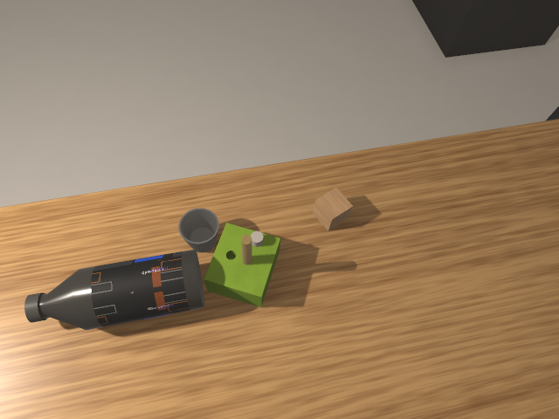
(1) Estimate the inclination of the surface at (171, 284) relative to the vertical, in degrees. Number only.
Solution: 68
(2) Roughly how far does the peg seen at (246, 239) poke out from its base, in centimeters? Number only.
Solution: 5.8
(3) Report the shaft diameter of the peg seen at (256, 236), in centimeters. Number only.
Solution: 1.5
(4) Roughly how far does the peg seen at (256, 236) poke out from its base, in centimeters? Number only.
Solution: 1.3
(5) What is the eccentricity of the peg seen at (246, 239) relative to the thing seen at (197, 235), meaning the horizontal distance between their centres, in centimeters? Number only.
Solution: 7.4
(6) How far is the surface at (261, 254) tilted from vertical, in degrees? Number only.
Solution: 90
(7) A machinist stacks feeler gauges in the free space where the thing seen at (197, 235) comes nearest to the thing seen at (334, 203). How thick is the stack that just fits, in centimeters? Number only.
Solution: 12.7
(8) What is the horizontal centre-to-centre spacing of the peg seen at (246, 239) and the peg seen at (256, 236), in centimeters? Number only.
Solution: 2.7
